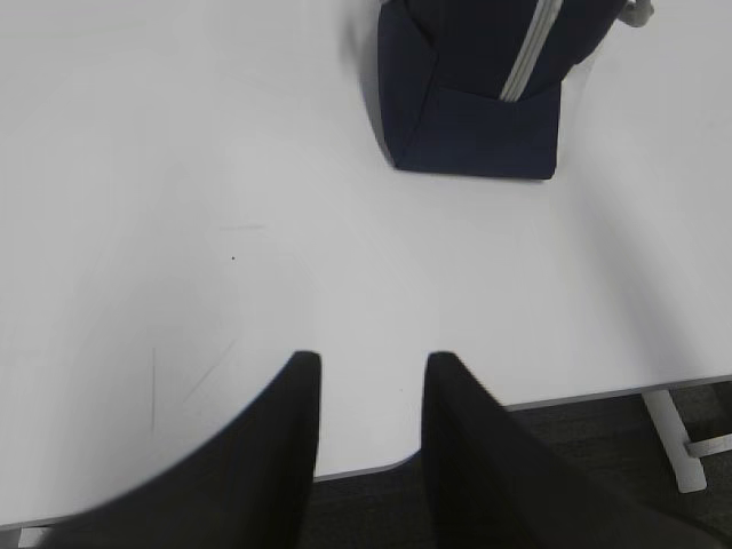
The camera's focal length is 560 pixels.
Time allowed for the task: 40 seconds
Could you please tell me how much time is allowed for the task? The time allowed for the task is 40 seconds.
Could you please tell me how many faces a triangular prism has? A triangular prism has five faces.
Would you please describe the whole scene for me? A mostly bare white tabletop with a few faint marks fills most of the view, and a dark navy fabric item with a light grey stripe sits near the top. Two dark, blurry gripper fingers reach in from the bottom. Beyond the table's edge, a dark floor and part of a light-coloured metal frame can be seen.
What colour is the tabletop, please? White
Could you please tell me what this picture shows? It shows a white tabletop with a dark navy fabric item near the top edge and two dark gripper fingers at the bottom.
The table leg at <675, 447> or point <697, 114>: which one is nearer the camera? point <697, 114>
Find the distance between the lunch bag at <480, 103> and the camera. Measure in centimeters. 40.2 centimeters
